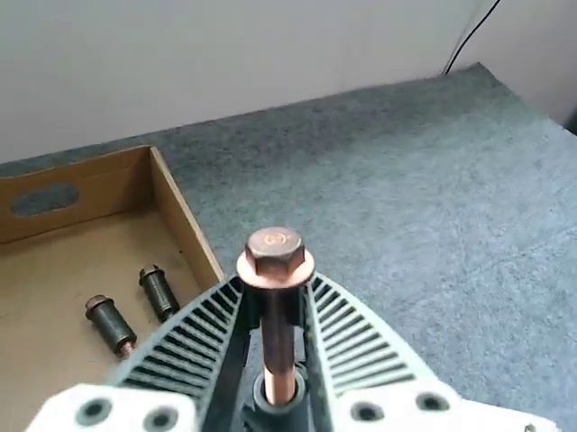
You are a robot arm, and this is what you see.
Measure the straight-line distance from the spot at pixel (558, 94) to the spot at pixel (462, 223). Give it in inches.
23.6 in.

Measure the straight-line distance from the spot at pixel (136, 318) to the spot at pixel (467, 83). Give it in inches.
21.0 in.

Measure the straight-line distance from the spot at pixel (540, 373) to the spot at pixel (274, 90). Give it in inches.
15.1 in.

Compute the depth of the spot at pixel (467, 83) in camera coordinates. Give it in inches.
22.8 in.

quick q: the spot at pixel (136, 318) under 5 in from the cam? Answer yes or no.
No.

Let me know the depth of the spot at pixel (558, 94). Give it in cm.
80.4 cm.

